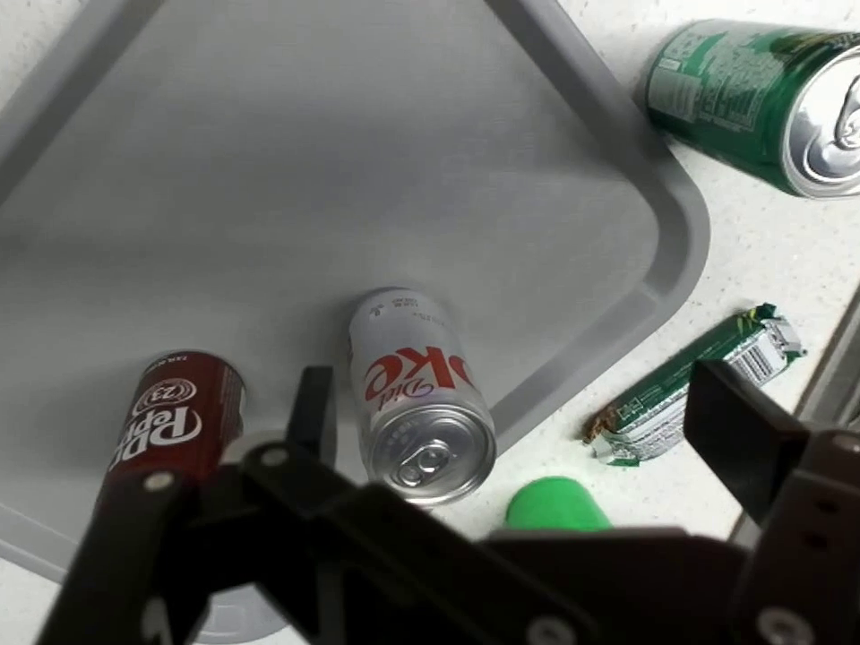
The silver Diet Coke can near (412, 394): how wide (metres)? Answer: roughly 0.053m
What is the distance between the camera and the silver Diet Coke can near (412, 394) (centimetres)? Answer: roughly 26.2cm
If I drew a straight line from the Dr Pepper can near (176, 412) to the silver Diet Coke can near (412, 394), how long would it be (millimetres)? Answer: roughly 111mm
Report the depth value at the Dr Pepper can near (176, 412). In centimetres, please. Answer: roughly 29.6cm
